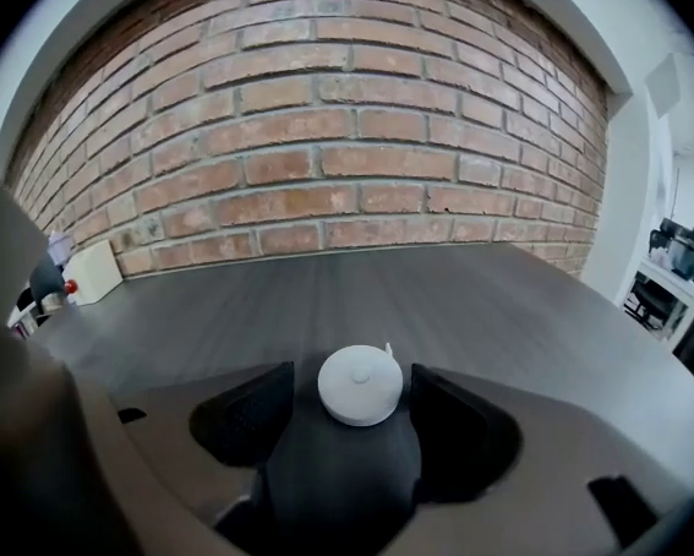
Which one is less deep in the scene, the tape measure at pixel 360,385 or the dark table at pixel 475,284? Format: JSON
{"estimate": "tape measure"}
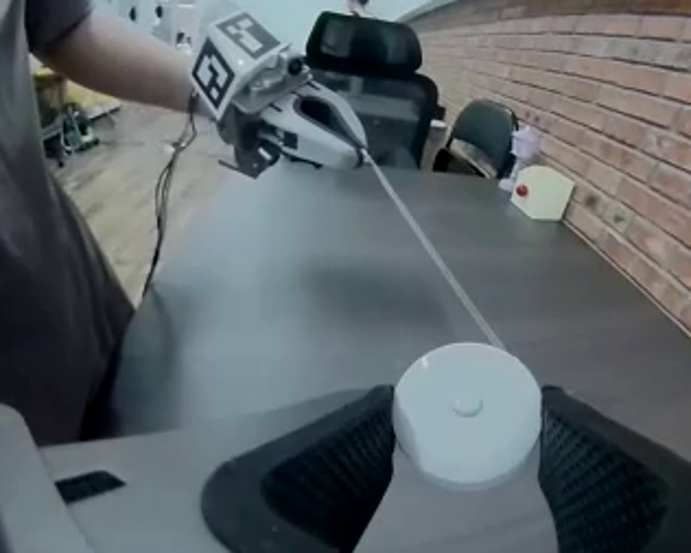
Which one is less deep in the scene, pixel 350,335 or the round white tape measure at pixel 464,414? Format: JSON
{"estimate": "round white tape measure at pixel 464,414"}
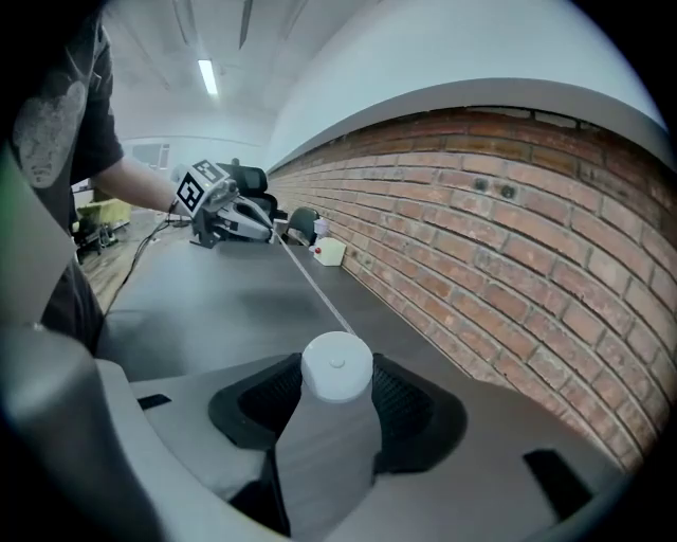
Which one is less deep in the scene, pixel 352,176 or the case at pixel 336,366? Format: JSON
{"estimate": "case at pixel 336,366"}
